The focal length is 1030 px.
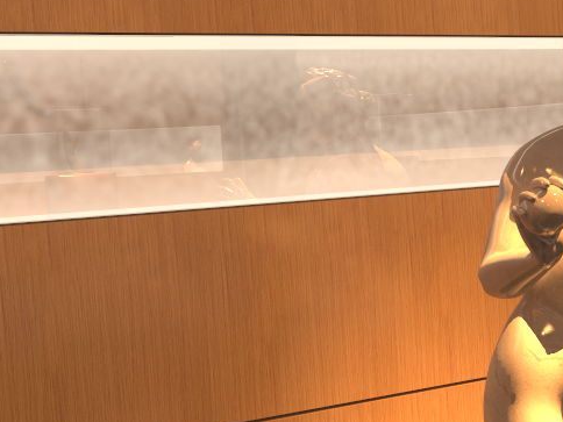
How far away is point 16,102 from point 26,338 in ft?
1.65

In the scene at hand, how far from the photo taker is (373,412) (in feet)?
8.57

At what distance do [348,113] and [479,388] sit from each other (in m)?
0.83

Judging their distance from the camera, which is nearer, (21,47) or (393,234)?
(21,47)

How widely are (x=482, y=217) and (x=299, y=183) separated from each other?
540 mm

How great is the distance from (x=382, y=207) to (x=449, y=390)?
0.53m

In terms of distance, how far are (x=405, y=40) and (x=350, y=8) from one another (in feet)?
0.57

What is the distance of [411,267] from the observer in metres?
2.64

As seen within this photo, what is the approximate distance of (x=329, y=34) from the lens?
2540 mm

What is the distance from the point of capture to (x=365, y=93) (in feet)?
8.48

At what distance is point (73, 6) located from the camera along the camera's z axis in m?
2.30

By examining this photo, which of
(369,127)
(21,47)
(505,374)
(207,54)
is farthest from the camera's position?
(369,127)

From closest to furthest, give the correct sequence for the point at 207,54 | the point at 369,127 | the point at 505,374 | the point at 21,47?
the point at 505,374 → the point at 21,47 → the point at 207,54 → the point at 369,127

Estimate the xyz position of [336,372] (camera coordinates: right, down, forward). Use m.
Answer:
(0.14, 0.40, 2.57)

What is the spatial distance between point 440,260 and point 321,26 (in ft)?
2.24

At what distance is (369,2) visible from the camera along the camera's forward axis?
8.45 feet

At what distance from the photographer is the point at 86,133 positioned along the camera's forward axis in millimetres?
2318

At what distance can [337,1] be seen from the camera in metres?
2.54

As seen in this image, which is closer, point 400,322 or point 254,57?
point 254,57

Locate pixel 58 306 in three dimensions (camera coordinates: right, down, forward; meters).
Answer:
(-0.48, 0.21, 2.30)

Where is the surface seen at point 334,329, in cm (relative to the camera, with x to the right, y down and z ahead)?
(13, 29, 256)

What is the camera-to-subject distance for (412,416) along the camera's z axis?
2.66 metres

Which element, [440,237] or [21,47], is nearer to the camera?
[21,47]
